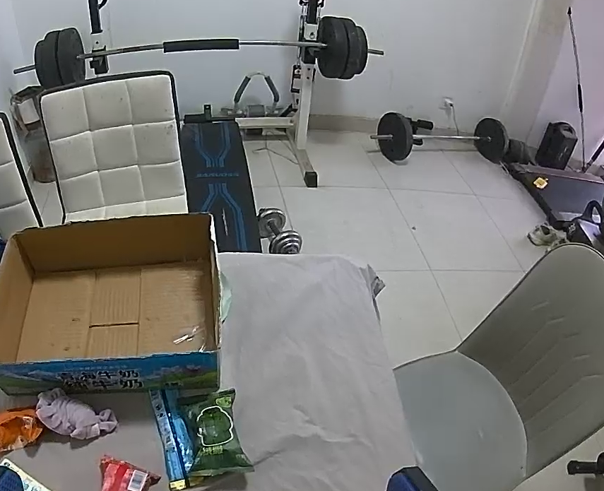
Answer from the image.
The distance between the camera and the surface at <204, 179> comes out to 1.9 meters.
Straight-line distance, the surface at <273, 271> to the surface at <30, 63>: 2.1 meters.
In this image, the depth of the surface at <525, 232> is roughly 2.3 meters.
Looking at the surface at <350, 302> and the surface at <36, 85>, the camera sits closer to the surface at <350, 302>.
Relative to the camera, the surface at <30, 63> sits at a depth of 1.9 meters.
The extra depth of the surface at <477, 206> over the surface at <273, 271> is 1.6 meters.
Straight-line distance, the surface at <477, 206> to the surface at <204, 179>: 1.5 meters.
